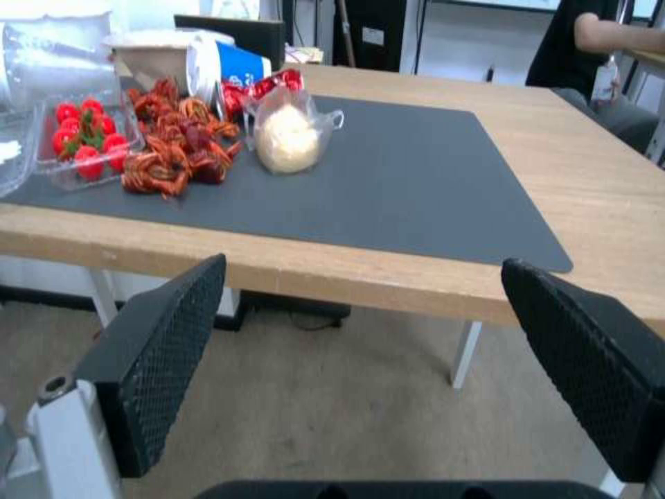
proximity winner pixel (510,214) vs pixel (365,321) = pixel (510,214)
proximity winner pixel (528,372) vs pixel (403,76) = pixel (403,76)
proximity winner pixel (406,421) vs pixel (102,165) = pixel (102,165)
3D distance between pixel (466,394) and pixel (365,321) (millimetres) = 404
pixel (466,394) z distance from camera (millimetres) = 1112
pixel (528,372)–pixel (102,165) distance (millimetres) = 1313
